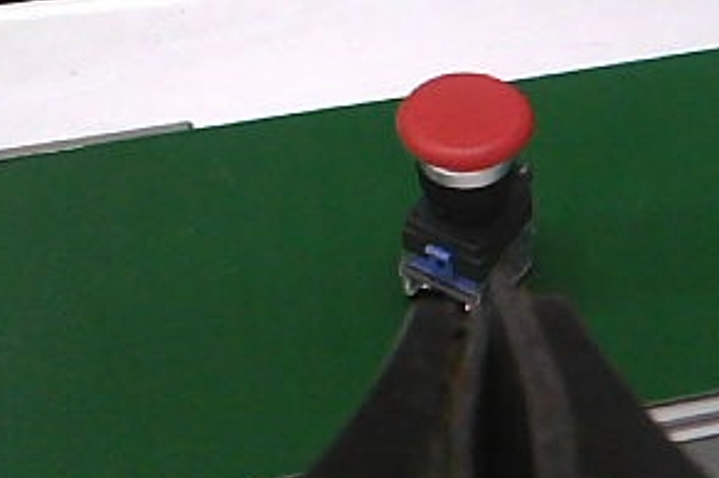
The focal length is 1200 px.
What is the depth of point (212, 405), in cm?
35.8
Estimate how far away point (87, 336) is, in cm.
37.6
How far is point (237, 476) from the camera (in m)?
0.340
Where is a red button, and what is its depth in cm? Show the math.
Pixel: (466, 121)
Edge pixels: (397, 123), (533, 123)
Span in the image = 533 − 397 = 136 px
Real span ≈ 3.8 cm
Depth = focal length × real span ÷ span in the image = 1200 × 3.8 ÷ 136 = 33.5 cm
